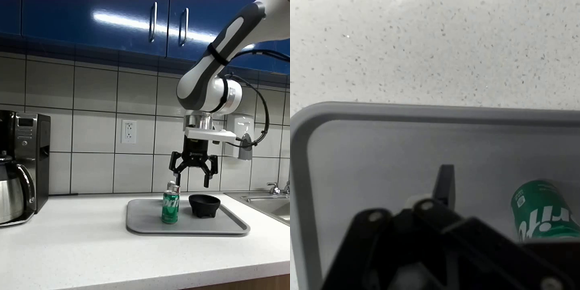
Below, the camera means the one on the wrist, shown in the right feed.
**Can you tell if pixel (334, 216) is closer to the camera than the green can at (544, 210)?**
No.

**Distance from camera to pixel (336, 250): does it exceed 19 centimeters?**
Yes.

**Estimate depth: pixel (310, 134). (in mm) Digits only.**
320

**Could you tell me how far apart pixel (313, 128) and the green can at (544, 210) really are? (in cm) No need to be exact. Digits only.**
24

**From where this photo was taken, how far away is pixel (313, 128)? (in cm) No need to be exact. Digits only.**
32

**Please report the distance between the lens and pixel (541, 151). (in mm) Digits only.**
306

